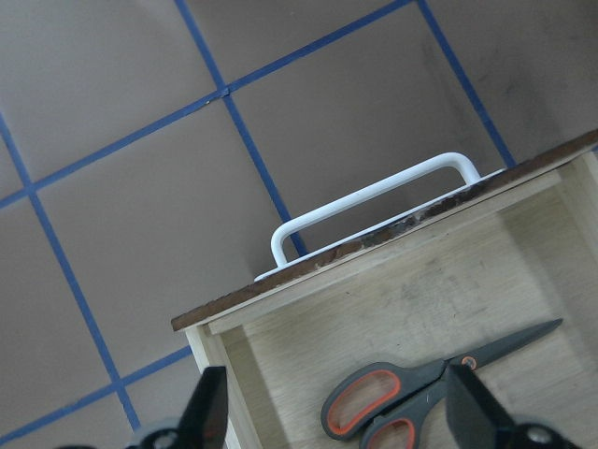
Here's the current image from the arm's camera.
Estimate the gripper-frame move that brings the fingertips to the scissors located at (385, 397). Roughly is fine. 5 cm to the right; 9 cm down; 16 cm forward.
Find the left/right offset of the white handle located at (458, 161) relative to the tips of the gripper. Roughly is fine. 11 cm to the right.
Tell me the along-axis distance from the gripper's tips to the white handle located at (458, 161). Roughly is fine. 18 cm.
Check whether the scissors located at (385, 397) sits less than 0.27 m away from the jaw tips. Yes.
